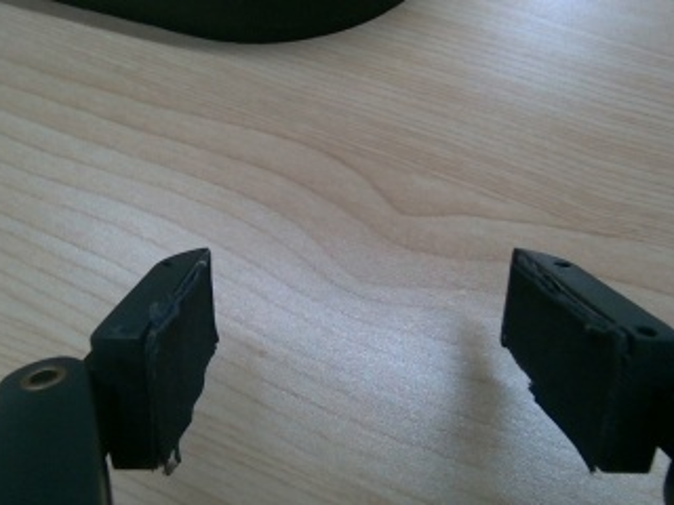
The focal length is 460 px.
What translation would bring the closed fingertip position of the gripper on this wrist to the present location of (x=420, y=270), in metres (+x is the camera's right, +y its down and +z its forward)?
(0.019, -0.001, 0.017)

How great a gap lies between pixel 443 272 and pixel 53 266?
11.4 centimetres

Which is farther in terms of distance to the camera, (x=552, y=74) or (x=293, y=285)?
(x=552, y=74)

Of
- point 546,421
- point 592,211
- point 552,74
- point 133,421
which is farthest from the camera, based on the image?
point 552,74

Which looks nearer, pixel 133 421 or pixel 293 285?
pixel 133 421

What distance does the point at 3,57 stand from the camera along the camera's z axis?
0.17m

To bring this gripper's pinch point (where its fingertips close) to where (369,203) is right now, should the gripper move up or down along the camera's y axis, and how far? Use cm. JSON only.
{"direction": "up", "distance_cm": 2.1}

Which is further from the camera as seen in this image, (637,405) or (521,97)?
(521,97)

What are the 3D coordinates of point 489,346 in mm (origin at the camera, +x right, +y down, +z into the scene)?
(39, 24, 120)

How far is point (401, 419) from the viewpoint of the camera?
0.369 ft

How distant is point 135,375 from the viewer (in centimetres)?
6.5

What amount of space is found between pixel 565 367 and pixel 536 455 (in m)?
0.04

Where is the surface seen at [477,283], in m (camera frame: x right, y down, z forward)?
(0.038, 0.008, 0.127)

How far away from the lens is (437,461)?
10.8 cm

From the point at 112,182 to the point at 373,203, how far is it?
84 mm

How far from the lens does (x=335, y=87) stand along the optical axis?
0.523 ft

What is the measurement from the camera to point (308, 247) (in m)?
0.13

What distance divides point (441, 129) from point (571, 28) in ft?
0.23

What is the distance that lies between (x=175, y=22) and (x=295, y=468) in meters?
0.16

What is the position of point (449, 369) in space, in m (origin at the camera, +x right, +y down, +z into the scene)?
(0.028, 0.030, 0.117)

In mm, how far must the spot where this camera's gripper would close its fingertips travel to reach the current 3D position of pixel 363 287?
16

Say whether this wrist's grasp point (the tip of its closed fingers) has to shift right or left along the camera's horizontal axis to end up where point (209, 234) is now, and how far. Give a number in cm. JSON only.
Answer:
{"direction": "left", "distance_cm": 4.3}

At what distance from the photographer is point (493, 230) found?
13.4cm

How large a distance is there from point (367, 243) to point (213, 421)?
6.3 cm

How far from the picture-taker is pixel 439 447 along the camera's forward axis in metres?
0.11

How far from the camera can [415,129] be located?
0.15m

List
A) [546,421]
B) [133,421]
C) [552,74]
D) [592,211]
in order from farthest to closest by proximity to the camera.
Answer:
1. [552,74]
2. [592,211]
3. [546,421]
4. [133,421]
